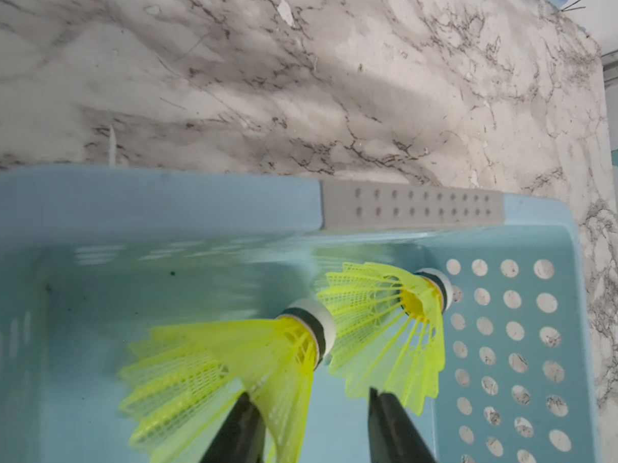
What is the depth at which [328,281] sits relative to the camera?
0.567 feet

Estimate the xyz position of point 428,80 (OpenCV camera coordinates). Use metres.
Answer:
(0.085, -0.101, 0.237)

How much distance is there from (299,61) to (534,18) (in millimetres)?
327

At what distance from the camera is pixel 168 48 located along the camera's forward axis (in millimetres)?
138

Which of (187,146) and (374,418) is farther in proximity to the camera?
(187,146)

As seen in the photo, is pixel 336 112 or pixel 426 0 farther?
pixel 426 0

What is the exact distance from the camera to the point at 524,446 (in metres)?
0.174

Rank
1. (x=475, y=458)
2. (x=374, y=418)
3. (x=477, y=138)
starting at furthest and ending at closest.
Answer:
(x=477, y=138) → (x=475, y=458) → (x=374, y=418)

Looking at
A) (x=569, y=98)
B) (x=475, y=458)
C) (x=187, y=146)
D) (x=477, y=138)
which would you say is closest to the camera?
(x=187, y=146)

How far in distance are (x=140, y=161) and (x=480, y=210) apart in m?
0.124

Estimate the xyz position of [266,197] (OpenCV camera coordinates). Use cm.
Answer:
(-0.9, -0.6, 6.9)

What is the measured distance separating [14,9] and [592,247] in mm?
524

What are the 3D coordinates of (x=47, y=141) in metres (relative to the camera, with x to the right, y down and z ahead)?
(-0.088, -0.029, 0.115)

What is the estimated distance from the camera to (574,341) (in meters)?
0.155

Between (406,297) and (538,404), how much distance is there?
0.078 meters

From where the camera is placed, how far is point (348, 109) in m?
0.192

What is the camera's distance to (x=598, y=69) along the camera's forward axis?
0.456 meters

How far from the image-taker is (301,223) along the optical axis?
0.073 metres

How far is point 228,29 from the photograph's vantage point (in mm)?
153

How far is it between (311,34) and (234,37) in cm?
4.7

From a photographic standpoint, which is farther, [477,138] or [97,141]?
[477,138]

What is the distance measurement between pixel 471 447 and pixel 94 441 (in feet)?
0.613

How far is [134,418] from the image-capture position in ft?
0.402
